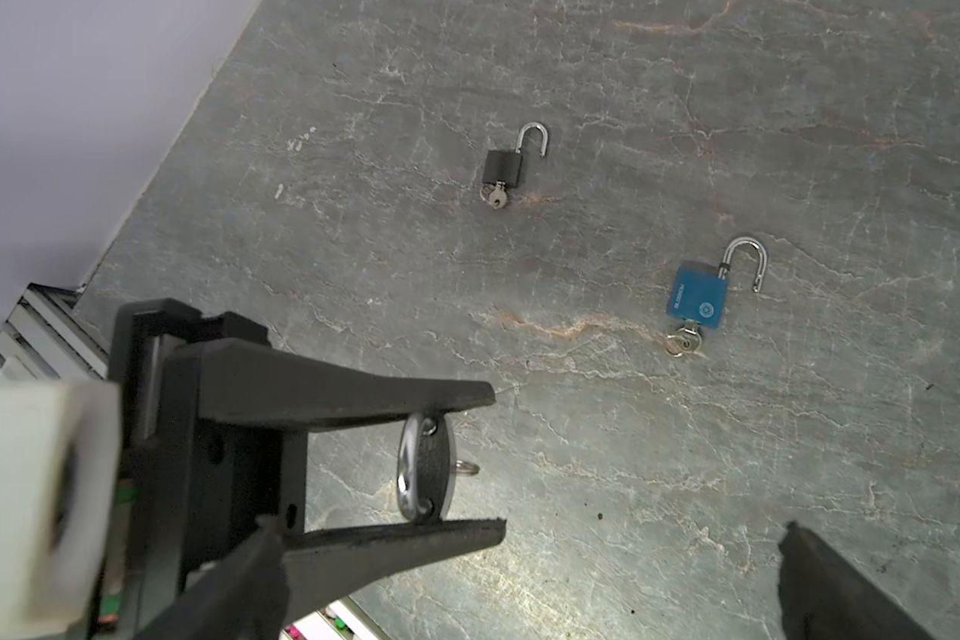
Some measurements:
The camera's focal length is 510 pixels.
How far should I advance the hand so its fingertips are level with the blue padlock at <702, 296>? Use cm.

I'd say 26.8 cm.

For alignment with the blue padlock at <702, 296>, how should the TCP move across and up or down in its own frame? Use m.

Aligning the claw with the blue padlock at <702, 296> in gripper coordinates takes 0.131 m to the right and 0.104 m down.

